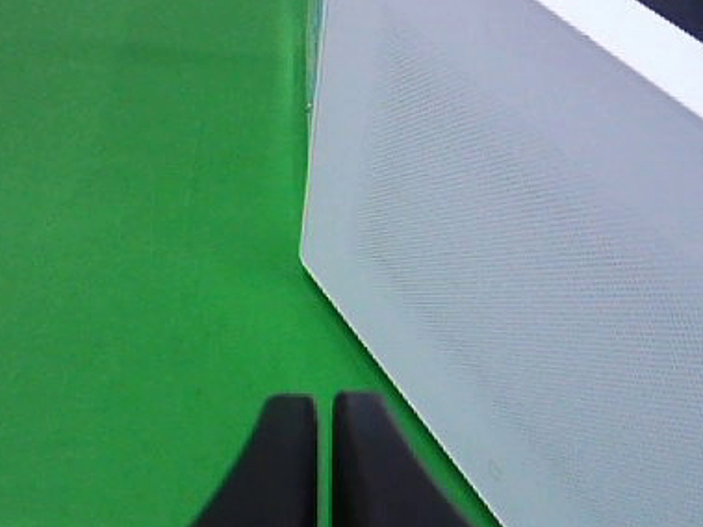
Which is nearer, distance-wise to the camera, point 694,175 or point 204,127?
point 694,175

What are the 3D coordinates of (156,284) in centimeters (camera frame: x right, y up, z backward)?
(-11.3, -1.2, -53.0)

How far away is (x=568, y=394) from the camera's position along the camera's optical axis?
353mm

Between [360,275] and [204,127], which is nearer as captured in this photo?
[360,275]

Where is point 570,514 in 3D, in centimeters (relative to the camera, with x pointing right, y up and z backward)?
(8.9, -10.2, -38.1)

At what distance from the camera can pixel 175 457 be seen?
1.489 ft

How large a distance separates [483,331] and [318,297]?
0.531 feet

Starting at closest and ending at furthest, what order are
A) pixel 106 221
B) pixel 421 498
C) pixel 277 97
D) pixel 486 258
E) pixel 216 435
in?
pixel 421 498, pixel 486 258, pixel 216 435, pixel 106 221, pixel 277 97

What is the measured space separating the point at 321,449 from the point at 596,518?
284 millimetres

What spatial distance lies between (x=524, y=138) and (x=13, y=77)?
46.0cm

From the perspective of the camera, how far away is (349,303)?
49.8 cm

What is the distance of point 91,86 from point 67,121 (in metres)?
0.042

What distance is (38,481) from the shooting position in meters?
0.438

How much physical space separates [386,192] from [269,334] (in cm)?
13.1

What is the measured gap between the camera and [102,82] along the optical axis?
0.659m

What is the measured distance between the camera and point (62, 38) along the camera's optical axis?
694mm

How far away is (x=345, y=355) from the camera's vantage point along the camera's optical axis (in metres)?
0.506

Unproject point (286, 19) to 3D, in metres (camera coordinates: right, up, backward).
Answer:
(-0.053, 0.198, -0.734)

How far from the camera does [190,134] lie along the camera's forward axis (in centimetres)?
62.6

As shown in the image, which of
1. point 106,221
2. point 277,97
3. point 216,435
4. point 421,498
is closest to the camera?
point 421,498

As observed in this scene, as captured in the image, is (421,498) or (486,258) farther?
(486,258)

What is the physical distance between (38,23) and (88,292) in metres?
0.291

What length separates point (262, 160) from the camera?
0.612 metres
